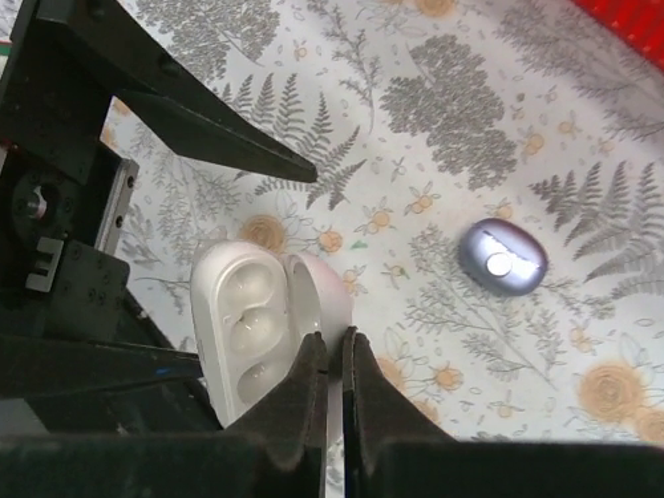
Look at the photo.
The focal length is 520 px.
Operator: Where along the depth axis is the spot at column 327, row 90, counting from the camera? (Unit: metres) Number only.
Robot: 0.436
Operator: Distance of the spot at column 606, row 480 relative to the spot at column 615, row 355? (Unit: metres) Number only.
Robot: 0.396
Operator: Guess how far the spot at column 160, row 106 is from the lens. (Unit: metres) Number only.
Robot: 0.210
